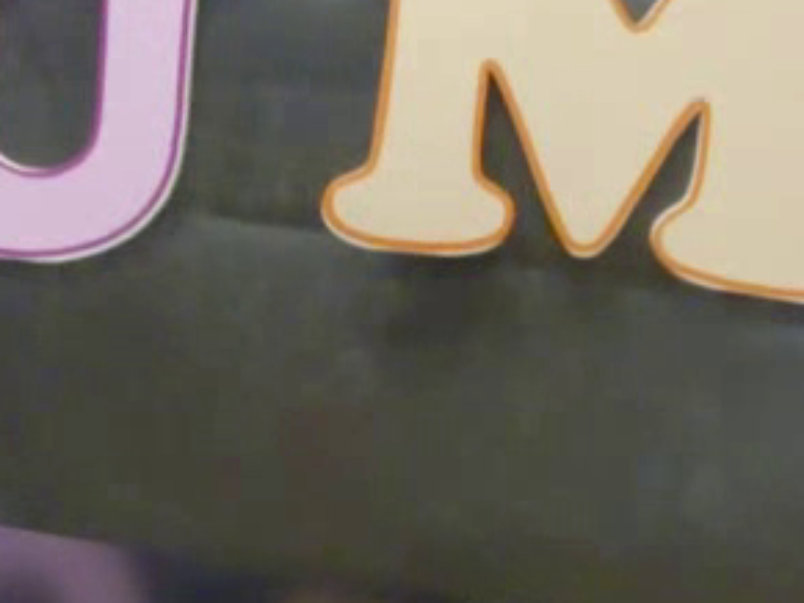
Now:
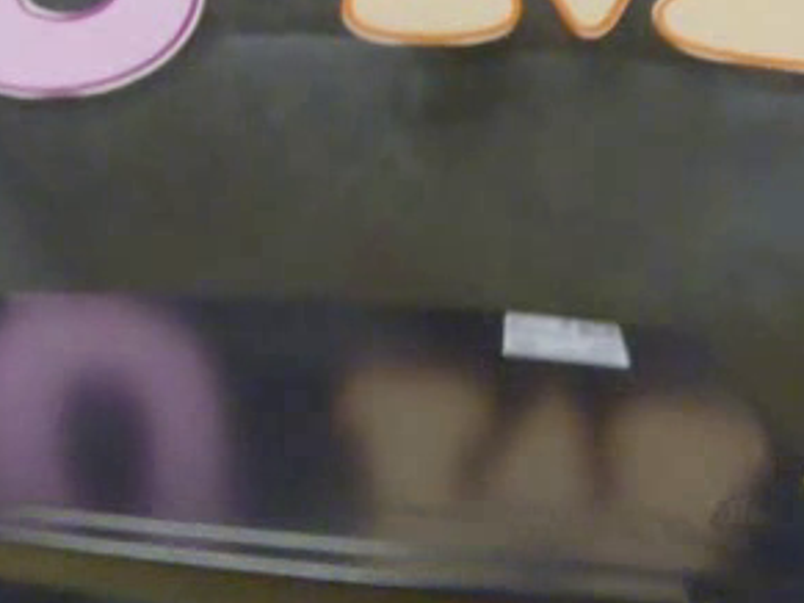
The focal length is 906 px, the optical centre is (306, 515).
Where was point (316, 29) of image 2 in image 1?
[292, 220]
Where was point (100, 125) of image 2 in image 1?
[53, 298]
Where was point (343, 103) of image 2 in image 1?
[310, 308]
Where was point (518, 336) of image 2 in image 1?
out of view
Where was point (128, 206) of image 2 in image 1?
[69, 388]
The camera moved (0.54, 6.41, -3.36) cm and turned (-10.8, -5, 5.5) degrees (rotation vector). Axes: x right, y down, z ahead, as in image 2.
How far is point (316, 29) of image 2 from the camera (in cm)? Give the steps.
Match in image 1: (292, 220)
Lens distortion: too large to triangulate
Estimated depth ≈ 55.2 cm
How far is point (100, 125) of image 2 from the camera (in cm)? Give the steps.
Match in image 1: (53, 298)
Lens distortion: too large to triangulate
Estimated depth ≈ 62.6 cm
